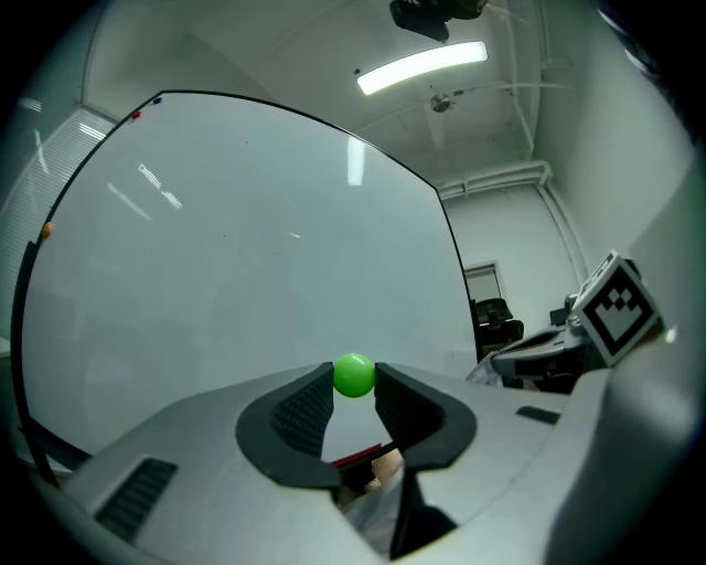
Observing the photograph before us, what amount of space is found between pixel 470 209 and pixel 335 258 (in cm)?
243.9

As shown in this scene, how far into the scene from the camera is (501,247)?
1.60 meters

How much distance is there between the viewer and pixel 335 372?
10.4 centimetres

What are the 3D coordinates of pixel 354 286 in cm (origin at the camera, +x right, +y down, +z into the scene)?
(0.4, 0.7, 26.8)

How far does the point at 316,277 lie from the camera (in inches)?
8.95

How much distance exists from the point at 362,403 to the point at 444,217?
0.65 metres

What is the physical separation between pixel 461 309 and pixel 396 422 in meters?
0.50

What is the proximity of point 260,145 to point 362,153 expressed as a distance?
0.30 metres

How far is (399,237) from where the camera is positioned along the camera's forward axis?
1.271 feet

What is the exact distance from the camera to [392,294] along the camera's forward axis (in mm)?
317

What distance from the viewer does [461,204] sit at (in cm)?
191.5

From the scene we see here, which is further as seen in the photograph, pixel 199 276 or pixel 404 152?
pixel 404 152

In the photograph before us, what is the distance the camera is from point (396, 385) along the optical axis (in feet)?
0.27

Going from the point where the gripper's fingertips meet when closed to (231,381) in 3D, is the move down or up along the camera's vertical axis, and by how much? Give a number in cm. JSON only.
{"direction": "down", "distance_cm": 4.8}

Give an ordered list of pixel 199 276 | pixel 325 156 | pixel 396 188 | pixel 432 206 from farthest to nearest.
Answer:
pixel 432 206
pixel 396 188
pixel 325 156
pixel 199 276

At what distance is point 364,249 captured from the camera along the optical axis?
30.8cm

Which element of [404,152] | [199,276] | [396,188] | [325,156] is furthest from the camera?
[404,152]

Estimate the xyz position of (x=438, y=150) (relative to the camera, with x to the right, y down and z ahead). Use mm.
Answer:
(1155, -1766, 1745)

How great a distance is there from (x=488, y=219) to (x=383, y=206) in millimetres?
2218

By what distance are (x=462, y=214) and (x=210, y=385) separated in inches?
102.50

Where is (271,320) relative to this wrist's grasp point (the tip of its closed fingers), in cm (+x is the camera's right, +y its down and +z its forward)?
(-9.9, -0.9, 6.6)

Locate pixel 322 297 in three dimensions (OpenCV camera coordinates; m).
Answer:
(-0.041, 0.021, 0.226)

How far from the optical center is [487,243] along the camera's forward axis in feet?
5.59

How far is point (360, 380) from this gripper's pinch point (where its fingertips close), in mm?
15

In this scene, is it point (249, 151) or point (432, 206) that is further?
point (432, 206)

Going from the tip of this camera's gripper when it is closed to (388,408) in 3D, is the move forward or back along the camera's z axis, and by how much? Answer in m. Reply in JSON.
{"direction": "back", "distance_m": 0.022}

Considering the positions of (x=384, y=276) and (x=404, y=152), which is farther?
(x=404, y=152)
